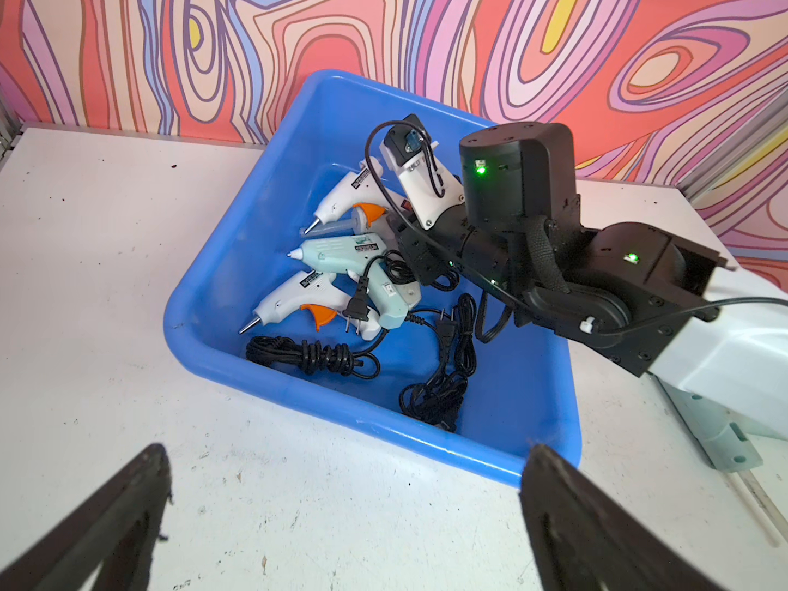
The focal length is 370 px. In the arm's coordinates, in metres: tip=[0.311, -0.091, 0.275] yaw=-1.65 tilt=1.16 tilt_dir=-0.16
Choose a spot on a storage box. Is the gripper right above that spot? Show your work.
Storage box: at (518, 410)
Where the gripper would land: (283, 537)
Gap right in the picture ≈ 0.183 m
Gap up in the picture ≈ 0.079 m
Picture right, in the arm's axes = (cos(yaw), sin(yaw)) = (cos(-1.65), sin(-1.65)) = (-0.079, -0.997)
Picture up, in the arm's axes = (-sin(yaw), cos(yaw)) = (0.997, -0.079)
Move = gap right × picture right + gap up × picture up = 0.183 × (-0.079, -0.997) + 0.079 × (0.997, -0.079) = (0.064, -0.189) m
New position = tip + move = (0.311, -0.091) + (0.064, -0.189) = (0.375, -0.280) m
Length of the move = √(0.064² + (-0.189)²) = 0.200 m
Lined up (within 0.02 m)? 0.200 ≥ 0.02, so no
